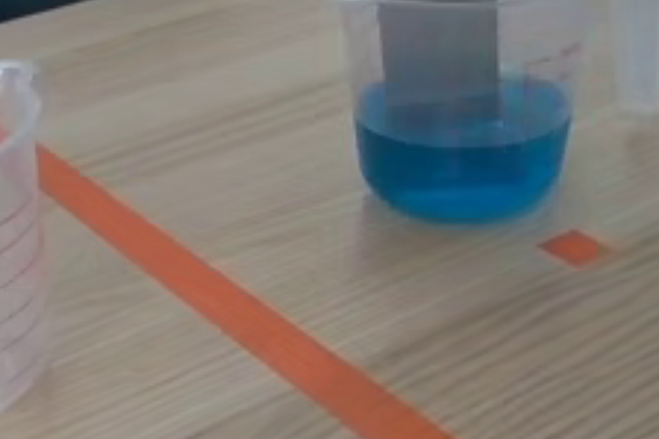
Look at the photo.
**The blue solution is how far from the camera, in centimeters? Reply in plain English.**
Relative to the camera, the blue solution sits at a depth of 40.4 cm.

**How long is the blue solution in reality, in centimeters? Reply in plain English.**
End to end, the blue solution spans about 7.4 cm.

